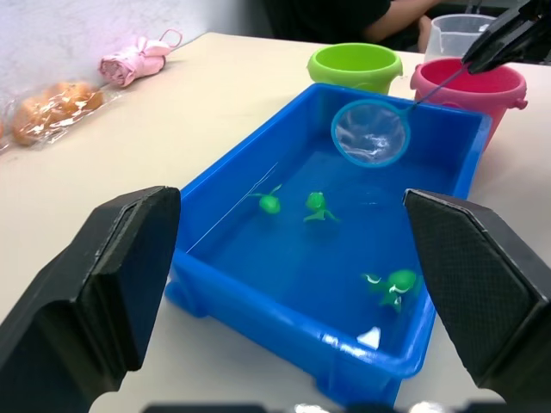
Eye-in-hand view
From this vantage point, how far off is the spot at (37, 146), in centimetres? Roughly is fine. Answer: ~47 centimetres
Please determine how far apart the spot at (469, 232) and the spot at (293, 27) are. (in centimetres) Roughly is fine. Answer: ~98 centimetres
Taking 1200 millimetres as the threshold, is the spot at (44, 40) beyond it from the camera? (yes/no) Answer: No
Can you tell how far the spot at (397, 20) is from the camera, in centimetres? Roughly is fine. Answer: ~87 centimetres
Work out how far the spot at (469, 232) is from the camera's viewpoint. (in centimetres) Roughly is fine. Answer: ~7 centimetres
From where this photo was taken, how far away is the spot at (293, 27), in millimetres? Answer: ~917 millimetres
